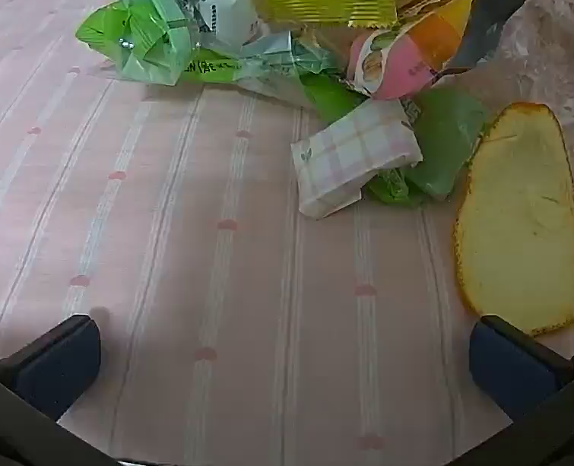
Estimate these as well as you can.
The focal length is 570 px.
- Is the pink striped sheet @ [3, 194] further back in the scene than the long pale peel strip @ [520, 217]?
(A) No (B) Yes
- B
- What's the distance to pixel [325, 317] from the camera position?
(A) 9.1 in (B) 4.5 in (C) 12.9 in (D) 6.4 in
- D
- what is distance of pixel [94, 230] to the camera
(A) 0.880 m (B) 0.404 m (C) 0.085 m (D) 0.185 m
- D
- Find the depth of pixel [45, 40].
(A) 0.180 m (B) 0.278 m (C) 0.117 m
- B
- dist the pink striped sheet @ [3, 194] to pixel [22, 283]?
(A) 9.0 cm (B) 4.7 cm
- B
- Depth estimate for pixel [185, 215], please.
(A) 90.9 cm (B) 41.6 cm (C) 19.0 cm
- C
